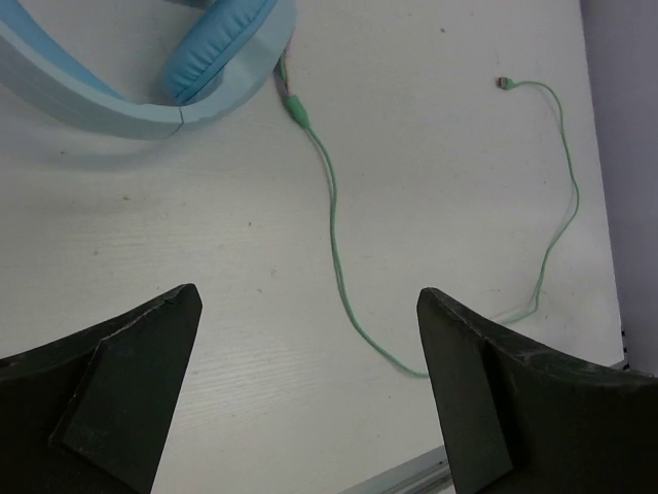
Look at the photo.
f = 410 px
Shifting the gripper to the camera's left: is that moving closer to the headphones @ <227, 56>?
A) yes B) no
A) yes
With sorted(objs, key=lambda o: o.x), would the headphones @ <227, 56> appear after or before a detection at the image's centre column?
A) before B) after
A) before
